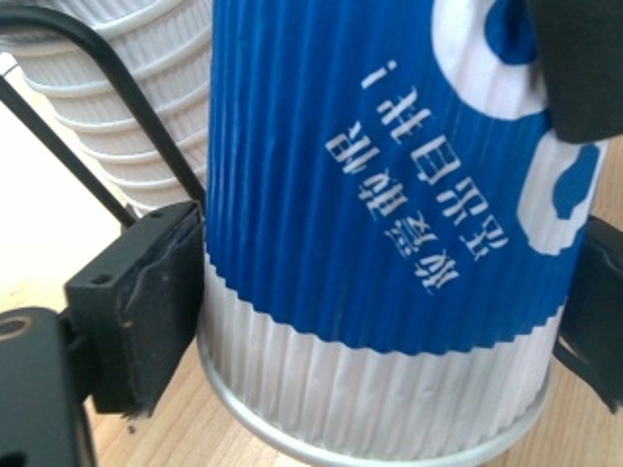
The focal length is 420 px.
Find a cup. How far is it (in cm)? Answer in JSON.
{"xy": [400, 199], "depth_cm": 5.6}
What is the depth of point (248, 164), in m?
0.062
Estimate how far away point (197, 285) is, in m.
0.092
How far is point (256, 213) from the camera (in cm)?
6.4
